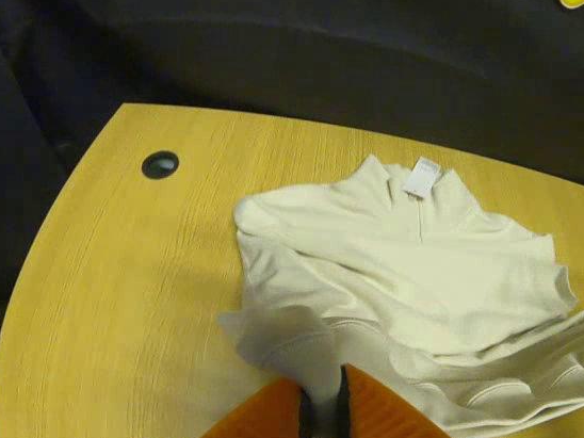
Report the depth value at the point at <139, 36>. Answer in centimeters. The point at <139, 36> is at a depth of 34.6 centimeters.
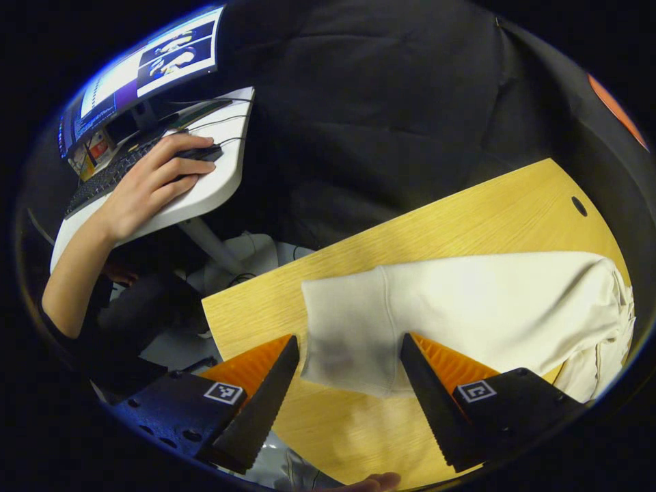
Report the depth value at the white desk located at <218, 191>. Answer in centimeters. The white desk located at <218, 191> is at a depth of 22.4 centimeters.
